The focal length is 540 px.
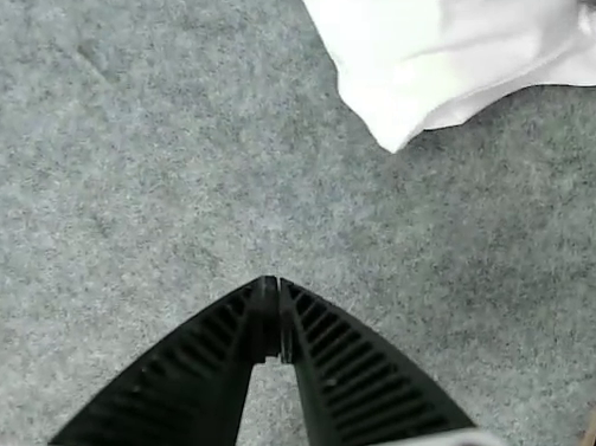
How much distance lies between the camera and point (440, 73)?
0.201m

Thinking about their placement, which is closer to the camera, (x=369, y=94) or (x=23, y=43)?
(x=369, y=94)

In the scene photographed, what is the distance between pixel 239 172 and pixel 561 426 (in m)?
0.202

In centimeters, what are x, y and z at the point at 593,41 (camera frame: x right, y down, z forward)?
(12.1, -7.4, 21.9)

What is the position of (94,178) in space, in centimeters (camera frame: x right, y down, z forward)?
(-9.6, -2.1, 25.5)

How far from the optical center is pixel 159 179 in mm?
254

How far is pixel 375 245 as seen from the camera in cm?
25.1

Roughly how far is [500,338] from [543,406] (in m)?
0.043

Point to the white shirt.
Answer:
(455, 23)

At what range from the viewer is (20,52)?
0.243 m

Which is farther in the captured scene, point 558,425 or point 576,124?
point 558,425

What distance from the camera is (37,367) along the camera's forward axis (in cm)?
27.2

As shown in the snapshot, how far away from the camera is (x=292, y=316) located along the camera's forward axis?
0.388ft

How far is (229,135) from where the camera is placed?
0.248 m

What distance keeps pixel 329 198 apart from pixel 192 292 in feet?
0.272

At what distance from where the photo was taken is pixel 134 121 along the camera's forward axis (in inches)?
9.76

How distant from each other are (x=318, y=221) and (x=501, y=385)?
0.398 ft
